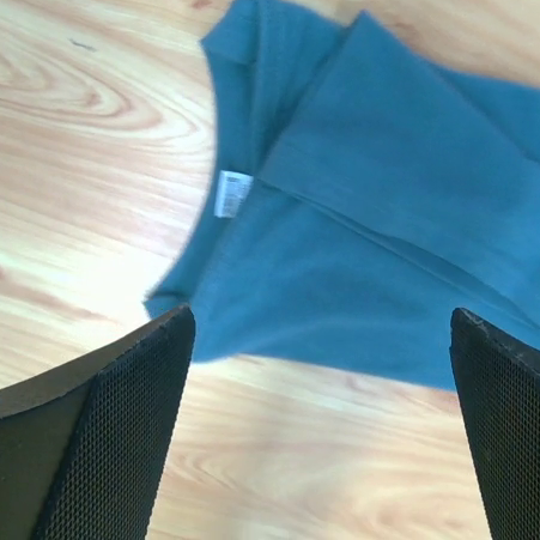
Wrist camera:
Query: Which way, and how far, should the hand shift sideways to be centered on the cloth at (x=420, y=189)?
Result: I need to move sideways to line up with the cloth at (x=420, y=189), and the move is 5.5 centimetres to the right.
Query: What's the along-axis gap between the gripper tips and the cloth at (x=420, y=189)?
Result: Along the tool axis, the cloth at (x=420, y=189) sits beyond the tool tip by 11.9 centimetres.
